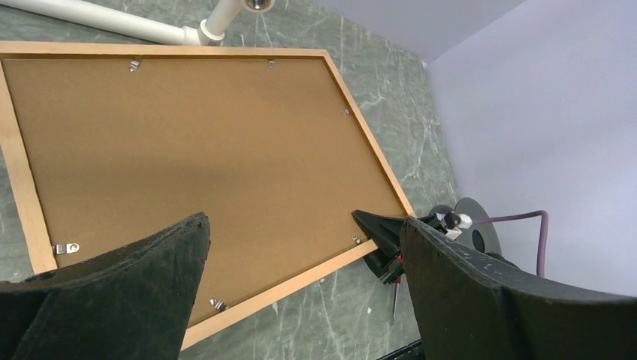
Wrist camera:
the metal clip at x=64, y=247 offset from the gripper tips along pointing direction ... 1.9 in
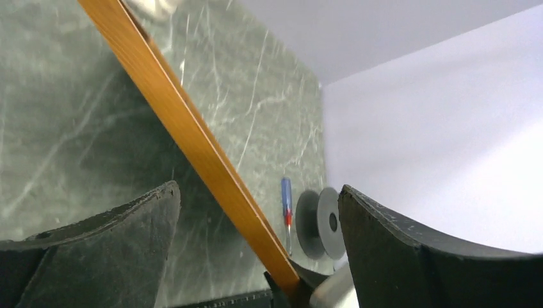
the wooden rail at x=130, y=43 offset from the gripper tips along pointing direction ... 3.7 in
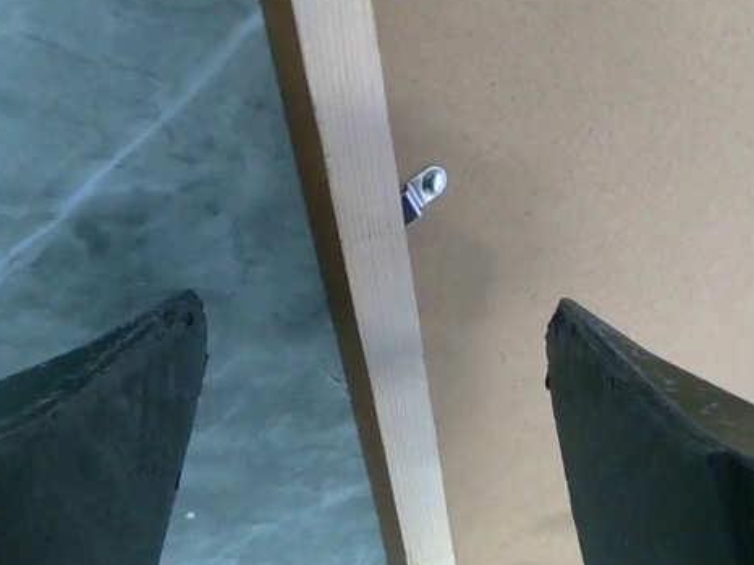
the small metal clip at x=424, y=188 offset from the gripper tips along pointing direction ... 1.0 in
